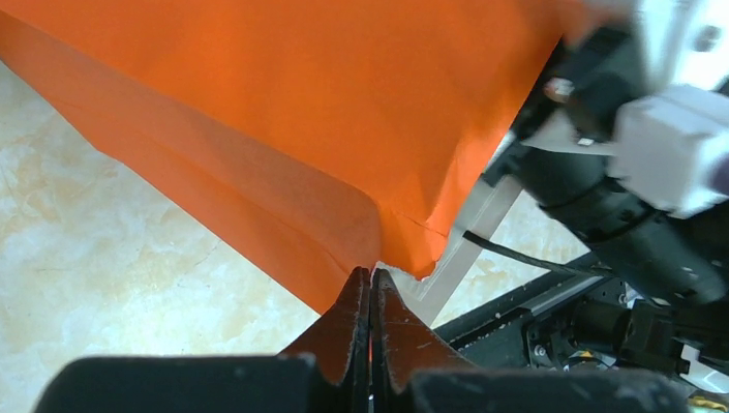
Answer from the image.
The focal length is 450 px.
how far is it the spot at 458,89 to the spot at 539,338
Answer in cm. No need to be exact.
Answer:
About 47 cm.
Could you check which is nearer to the camera, the spot at 42,165 or the spot at 276,77?
Answer:
The spot at 276,77.
Looking at this photo, would you say the spot at 539,338 is nearer to the camera than the spot at 228,100? Write 1 for yes and 0 for no.
Answer:
0
Find the distance between the spot at 458,89 and the camera. Answer in cm. No need to be exact.
Answer:
About 13 cm.
Quick check: how far is the spot at 566,190 from the spot at 42,165 in cm? No need to be exact.
Answer:
About 31 cm.
I'd like to know the distance between the spot at 228,100 and the spot at 109,336. Answer in cm. No need to be exact.
Answer:
About 24 cm.
At what distance from the camera does the spot at 566,190 appear in cm? No need to be exact.
Answer:
About 18 cm.
If I'm looking through this camera, how far away is the spot at 109,336 in cm? No need to be exact.
Answer:
About 31 cm.
